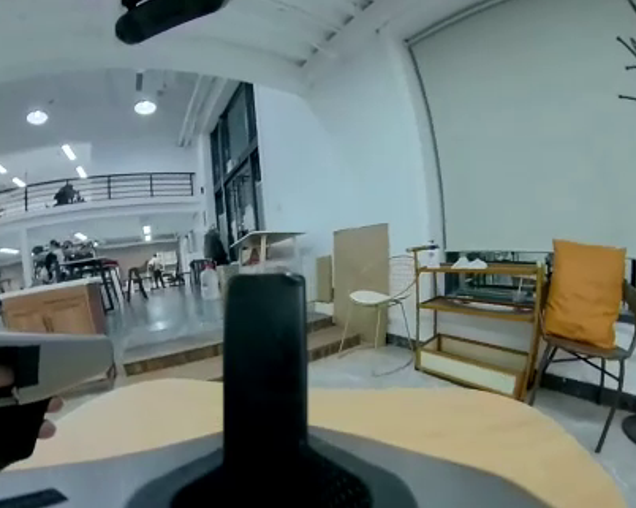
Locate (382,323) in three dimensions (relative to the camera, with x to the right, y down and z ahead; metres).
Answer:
(0.544, 0.562, 1.924)

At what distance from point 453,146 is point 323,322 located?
5.889 feet

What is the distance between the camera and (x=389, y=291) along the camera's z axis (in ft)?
6.264

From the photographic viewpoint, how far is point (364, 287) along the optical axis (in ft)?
6.791

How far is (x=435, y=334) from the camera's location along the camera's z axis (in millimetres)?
1564

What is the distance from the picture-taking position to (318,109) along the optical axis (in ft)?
8.040

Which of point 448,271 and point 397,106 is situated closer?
point 448,271

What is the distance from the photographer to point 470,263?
4.236ft

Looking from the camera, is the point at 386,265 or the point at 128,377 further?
the point at 386,265

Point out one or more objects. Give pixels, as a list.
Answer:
- table (480, 450)

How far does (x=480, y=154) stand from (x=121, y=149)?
6842 millimetres

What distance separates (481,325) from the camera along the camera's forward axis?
1.393 m

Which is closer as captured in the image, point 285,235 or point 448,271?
point 448,271

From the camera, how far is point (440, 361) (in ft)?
4.218

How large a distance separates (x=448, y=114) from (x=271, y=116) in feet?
7.703

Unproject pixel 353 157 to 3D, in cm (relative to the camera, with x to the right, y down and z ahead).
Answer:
(33.0, -87.2, 217.1)

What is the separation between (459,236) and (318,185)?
1451 millimetres

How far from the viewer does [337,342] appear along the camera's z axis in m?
1.789
